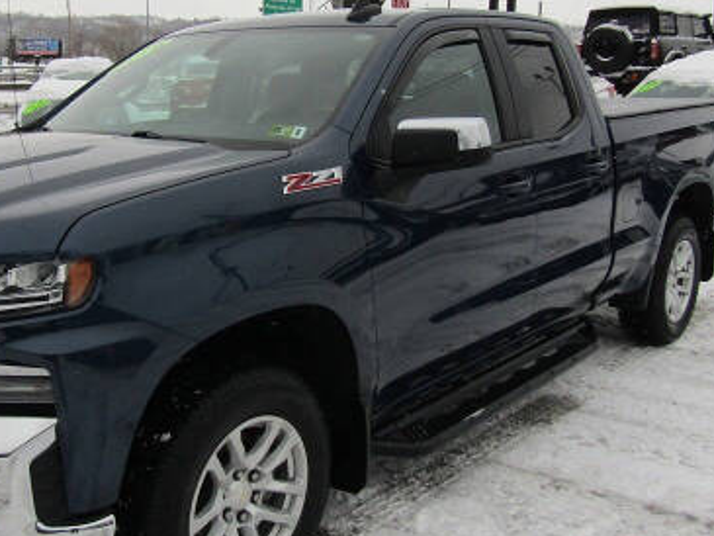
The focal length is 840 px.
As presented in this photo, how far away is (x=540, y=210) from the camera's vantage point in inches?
149

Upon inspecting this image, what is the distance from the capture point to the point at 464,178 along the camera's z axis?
10.7ft

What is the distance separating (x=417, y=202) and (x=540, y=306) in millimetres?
1195

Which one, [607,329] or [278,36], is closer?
[278,36]

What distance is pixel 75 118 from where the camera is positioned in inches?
140

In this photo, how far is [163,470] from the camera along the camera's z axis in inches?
87.6

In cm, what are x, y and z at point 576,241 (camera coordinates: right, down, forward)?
(103, -13, 414)

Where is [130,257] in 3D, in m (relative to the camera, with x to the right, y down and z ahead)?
(-0.58, -0.03, 2.10)

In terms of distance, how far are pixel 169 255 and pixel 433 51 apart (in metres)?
1.62

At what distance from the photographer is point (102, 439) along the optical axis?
6.80 ft

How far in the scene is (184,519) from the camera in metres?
2.30

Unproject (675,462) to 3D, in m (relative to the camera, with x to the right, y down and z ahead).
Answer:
(1.38, 0.85, 3.89)

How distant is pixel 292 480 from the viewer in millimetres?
2681

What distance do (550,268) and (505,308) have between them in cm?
42

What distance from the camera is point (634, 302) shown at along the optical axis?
5222mm

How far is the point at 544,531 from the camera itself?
324 centimetres

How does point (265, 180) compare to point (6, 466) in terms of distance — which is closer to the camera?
point (6, 466)

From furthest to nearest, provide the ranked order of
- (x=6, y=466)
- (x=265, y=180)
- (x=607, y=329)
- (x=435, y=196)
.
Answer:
(x=607, y=329), (x=435, y=196), (x=265, y=180), (x=6, y=466)

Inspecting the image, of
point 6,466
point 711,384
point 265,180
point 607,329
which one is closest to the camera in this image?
point 6,466

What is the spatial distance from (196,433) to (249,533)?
0.47 m

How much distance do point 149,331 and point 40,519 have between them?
0.52 meters

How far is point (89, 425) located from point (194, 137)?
130 centimetres

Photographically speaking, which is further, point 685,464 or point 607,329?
point 607,329
